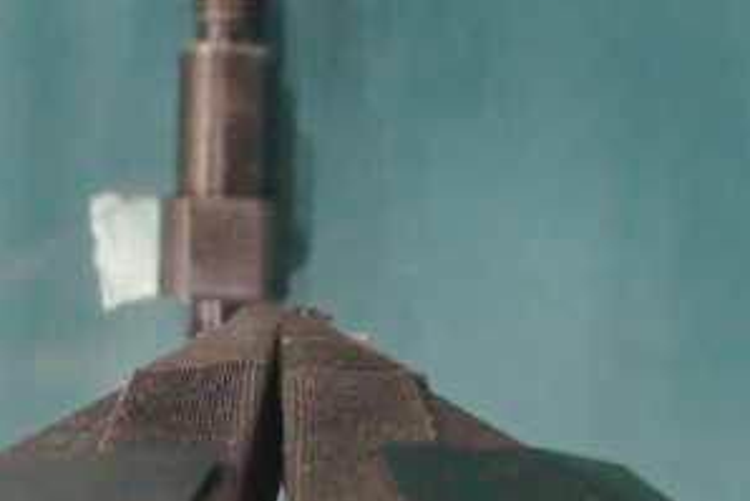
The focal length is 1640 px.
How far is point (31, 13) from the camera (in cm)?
23.7
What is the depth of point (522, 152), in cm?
24.6
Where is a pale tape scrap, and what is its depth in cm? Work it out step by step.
Location: (122, 245)
Edges: (127, 195), (127, 305)
Span in pixels = 305 - 195 = 110 px
Actual span ~ 1.7 cm
Depth = focal length * actual span / span in pixels = 1640 * 1.7 / 110 = 25.3 cm
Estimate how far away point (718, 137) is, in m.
0.248
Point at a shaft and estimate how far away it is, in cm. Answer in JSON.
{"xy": [220, 129], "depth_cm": 23.2}
